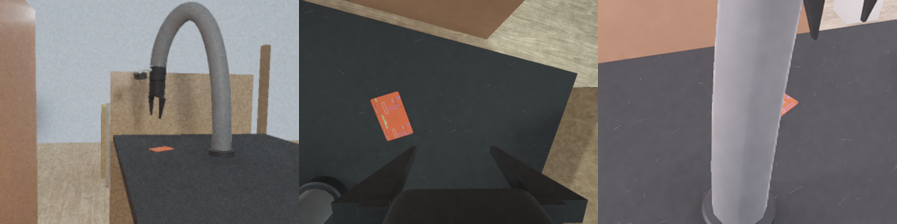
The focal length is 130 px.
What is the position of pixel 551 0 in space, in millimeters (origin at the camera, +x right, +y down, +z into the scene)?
(775, -832, 985)

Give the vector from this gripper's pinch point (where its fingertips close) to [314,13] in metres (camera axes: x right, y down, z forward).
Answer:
(-0.226, -0.207, 0.058)

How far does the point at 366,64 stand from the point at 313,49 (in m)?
0.09

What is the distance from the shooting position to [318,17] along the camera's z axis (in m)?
0.22

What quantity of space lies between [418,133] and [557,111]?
11.60 inches

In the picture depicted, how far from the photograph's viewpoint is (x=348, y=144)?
0.844 ft

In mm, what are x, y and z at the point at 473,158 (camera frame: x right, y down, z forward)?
(53, 99, 282)

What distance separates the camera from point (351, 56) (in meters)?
0.23

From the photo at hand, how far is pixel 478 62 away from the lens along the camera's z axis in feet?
0.81

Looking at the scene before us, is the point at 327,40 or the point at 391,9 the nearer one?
the point at 327,40

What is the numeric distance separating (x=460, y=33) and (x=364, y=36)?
2.976 ft

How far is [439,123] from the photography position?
0.26 meters

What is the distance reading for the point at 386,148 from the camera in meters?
0.26

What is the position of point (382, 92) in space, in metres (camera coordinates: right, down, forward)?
(-0.122, -0.035, 0.245)

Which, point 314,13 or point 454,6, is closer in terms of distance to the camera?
point 314,13

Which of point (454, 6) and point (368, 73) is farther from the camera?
point (454, 6)

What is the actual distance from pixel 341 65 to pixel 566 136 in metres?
0.62

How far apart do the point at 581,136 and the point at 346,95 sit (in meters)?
0.60

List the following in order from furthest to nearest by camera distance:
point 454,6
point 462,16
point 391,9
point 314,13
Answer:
point 391,9 > point 462,16 > point 454,6 > point 314,13

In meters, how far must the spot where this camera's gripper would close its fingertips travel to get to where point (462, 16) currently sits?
0.87

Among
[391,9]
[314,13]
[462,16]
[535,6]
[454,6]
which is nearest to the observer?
[314,13]

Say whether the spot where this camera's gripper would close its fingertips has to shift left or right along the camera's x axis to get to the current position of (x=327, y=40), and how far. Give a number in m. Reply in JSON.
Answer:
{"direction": "left", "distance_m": 0.212}

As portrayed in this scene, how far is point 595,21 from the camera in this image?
1.03 m

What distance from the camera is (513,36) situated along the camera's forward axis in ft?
3.31

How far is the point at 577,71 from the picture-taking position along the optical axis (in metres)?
1.09

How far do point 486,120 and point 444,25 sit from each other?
910mm
